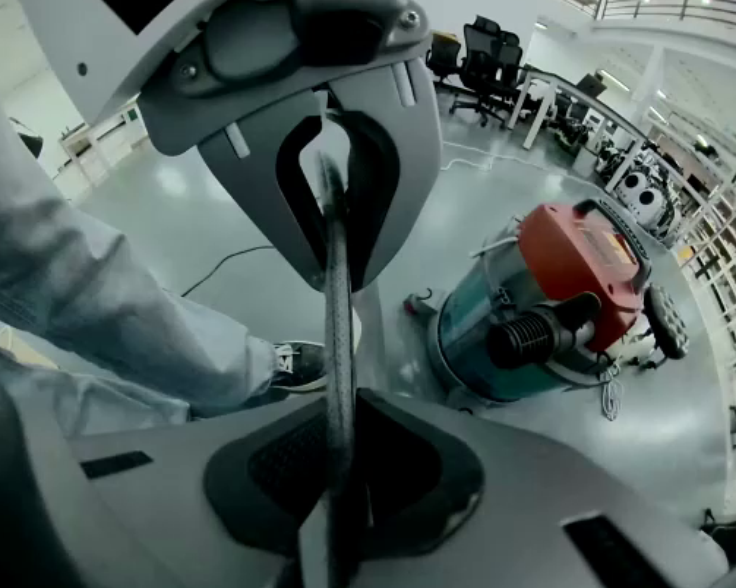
The dark shoe at pixel (299, 367) lies at roughly 46.9cm from the camera.
The picture puts the black ribbed hose stub at pixel (526, 338) at a depth of 19.0cm.
The point at (397, 294) sits 64.3cm from the camera.
When the point at (226, 266) and the vacuum cleaner at pixel (555, 302) are compared by camera distance, the farther is the point at (226, 266).
The straight-line distance between the black ribbed hose stub at pixel (526, 338) and the dark shoe at pixel (299, 367) is 43.1cm.
Relative to the point at (509, 284), the point at (280, 297) is further back by 33.4cm.
